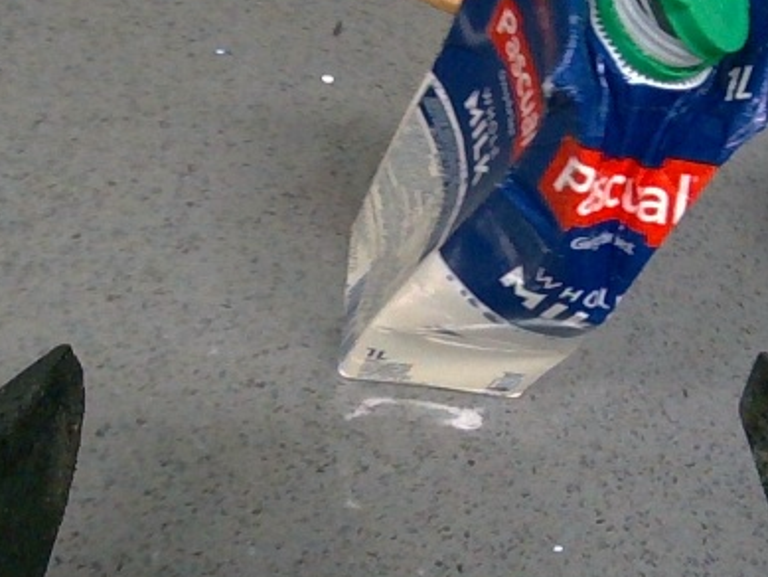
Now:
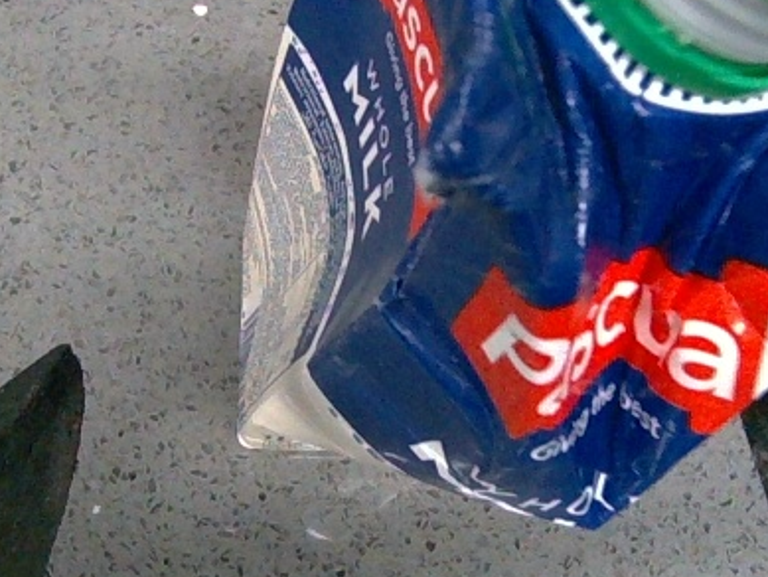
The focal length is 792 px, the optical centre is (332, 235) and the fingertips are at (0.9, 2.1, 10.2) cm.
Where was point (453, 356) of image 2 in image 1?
[536, 204]
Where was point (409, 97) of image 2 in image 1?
[513, 102]
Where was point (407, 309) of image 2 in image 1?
[514, 188]
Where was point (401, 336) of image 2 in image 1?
[510, 201]
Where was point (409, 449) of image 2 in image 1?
[499, 281]
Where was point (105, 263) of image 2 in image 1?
[251, 240]
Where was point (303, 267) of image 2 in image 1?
[416, 227]
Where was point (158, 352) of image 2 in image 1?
[285, 305]
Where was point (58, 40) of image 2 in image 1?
[226, 87]
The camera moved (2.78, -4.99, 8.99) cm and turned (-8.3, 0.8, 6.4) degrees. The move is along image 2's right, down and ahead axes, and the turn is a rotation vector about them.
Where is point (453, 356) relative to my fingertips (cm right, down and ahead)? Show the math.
Match in image 1: (536, 204)
Lens distortion: small
Without the rotation = (536, 204) rotated by (8.3, -0.8, -6.4) degrees = (517, 66)
Parallax in y = 66 - 356 = -290 px
Pixels from centre = 66 - 235 = -169 px
Depth = (focal length × move down - pixels from centre × move ahead) / parallax = (792 × (-4.99) - (-169) × 8.99) / (-290) = (-3952.08 - (-1519.31)) / (-290) = -2432.77 / (-290) = 8.4 cm
Right of the camera = (x - centre x) × depth / focal length = (453 - 332) × 8.4 / 792 = 1.3 cm
Down from the camera = (y - centre y) × depth / focal length = (356 - 235) × 8.4 / 792 = 1.3 cm
From the fingertips = (right, down, depth) - fingertips = (1.3, 1.3, 8.4) - (0.9, 2.1, 10.2) = (0.4, -0.8, -1.8) cm
Between the fingers? maybe
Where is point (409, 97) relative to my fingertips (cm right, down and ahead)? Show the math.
Match in image 1: (513, 102)
Lens distortion: small
Without the rotation = (513, 102) rotated by (8.3, -0.8, -6.4) degrees = (485, -39)
Parallax in y = -39 - 97 = -136 px
Pixels from centre = -39 - 235 = -274 px
Depth = (focal length × move down - pixels from centre × move ahead) / parallax = (792 × (-4.99) - (-274) × 8.99) / (-136) = (-3952.08 - (-2463.26)) / (-136) = -1488.82 / (-136) = 10.9 cm
Right of the camera = (x - centre x) × depth / focal length = (409 - 332) × 10.9 / 792 = 1.1 cm
Down from the camera = (y - centre y) × depth / focal length = (97 - 235) × 10.9 / 792 = -1.9 cm
From the fingertips = (right, down, depth) - fingertips = (1.1, -1.9, 10.9) - (0.9, 2.1, 10.2) = (0.2, -4.0, 0.7) cm
Between the fingers? no
